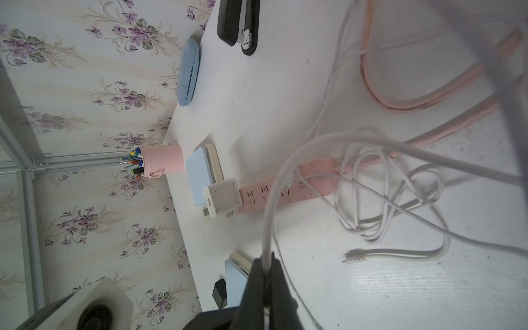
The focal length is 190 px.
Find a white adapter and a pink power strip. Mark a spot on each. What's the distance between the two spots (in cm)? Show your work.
White adapter: at (220, 193), depth ≈ 33.0 cm
Pink power strip: at (253, 194), depth ≈ 32.6 cm
Gap in the image plane ≈ 5.9 cm
Depth gap = 33.0 - 32.6 = 0.4 cm
Total distance = sqrt(gap in the image plane^2 + depth gap^2) = sqrt(5.9^2 + 0.4^2) = 5.9 cm
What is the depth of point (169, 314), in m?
0.681
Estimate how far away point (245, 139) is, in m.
0.369
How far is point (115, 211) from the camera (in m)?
0.707
